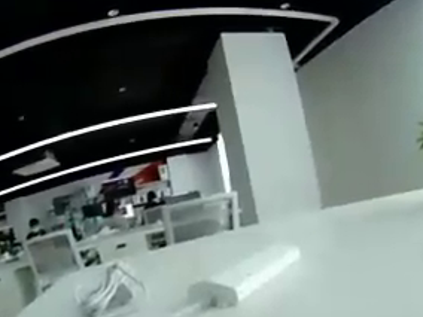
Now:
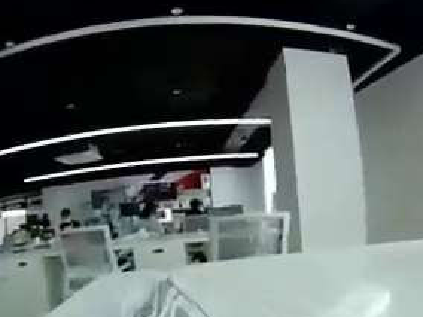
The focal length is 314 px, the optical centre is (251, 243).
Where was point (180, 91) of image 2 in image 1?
[126, 88]
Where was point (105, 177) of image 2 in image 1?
[64, 183]
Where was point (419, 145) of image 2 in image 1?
[364, 111]
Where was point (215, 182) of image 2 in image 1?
[173, 171]
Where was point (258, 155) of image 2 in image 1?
[212, 139]
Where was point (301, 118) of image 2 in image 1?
[245, 100]
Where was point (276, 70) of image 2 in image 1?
[216, 56]
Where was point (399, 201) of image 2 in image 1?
[352, 168]
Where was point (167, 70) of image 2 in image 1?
[111, 70]
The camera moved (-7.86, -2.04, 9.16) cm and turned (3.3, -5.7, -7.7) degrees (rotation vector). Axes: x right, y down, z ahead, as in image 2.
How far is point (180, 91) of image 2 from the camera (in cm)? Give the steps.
Same point in image 1: (126, 88)
Lens distortion: too large to triangulate
Depth by eye ≈ 363.2 cm
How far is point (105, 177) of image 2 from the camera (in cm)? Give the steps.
Same point in image 1: (64, 183)
Lens distortion: too large to triangulate
Depth by eye ≈ 461.2 cm
